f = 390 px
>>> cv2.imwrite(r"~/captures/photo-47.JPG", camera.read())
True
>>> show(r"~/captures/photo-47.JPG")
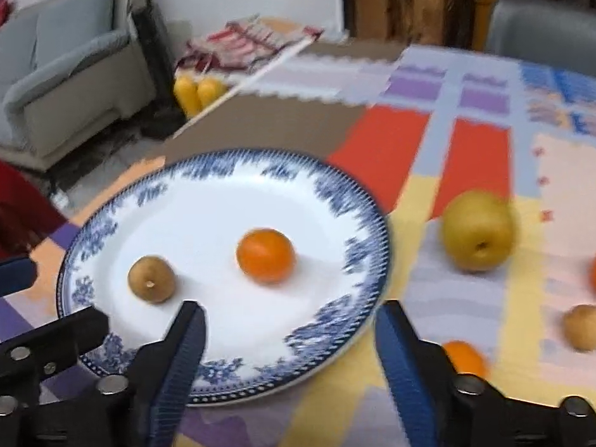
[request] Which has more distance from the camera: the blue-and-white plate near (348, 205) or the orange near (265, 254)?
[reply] the blue-and-white plate
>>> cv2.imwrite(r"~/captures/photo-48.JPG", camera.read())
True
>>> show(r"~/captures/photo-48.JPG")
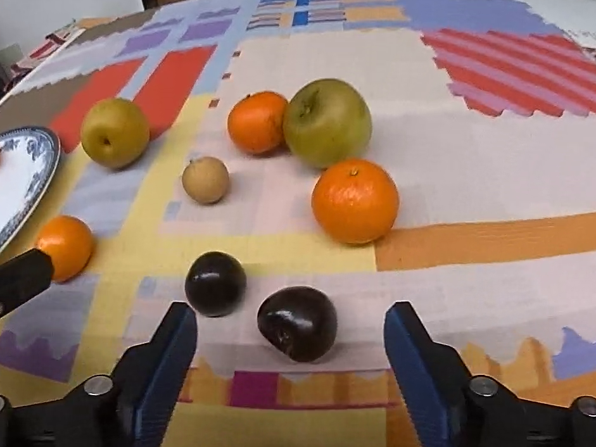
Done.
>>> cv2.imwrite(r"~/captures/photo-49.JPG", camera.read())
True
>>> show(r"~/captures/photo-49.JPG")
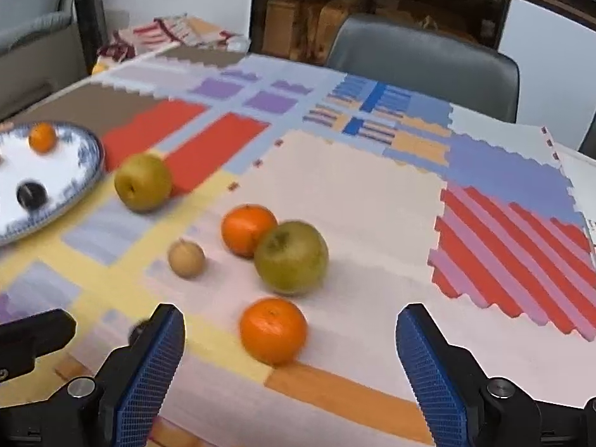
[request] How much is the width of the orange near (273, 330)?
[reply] 4.1cm
